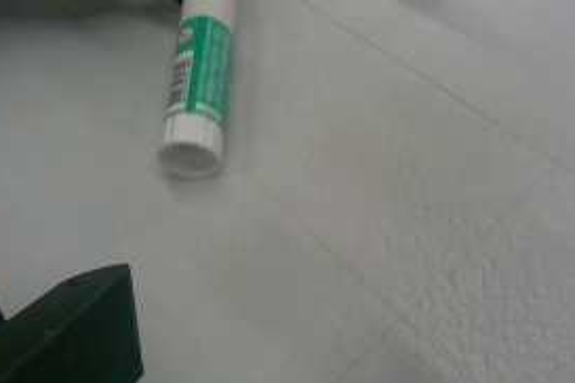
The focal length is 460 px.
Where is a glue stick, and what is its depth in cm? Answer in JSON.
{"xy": [190, 154], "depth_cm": 18.8}
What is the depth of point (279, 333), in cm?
16.5
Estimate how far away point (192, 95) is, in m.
0.18
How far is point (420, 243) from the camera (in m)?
0.18
